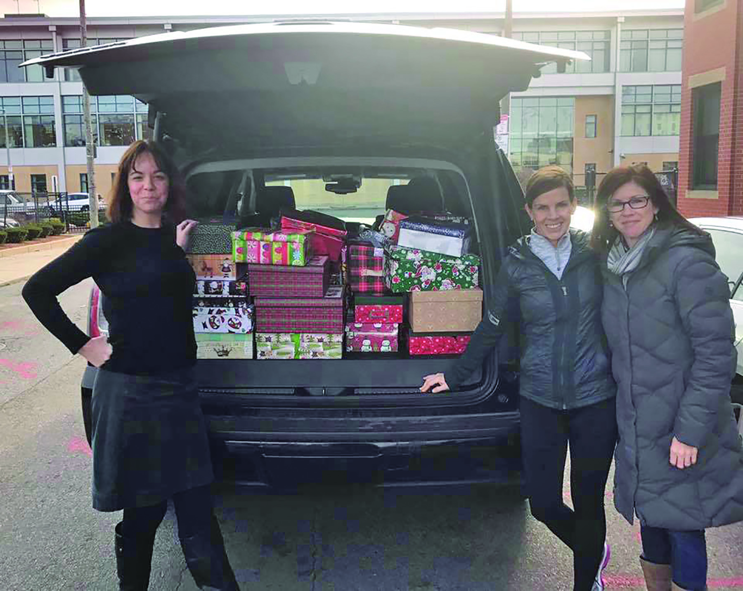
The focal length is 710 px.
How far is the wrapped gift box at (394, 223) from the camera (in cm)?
354.1
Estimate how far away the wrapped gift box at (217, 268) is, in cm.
307.4
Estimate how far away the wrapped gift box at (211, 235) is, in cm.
306.1
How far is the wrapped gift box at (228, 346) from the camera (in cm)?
308.0
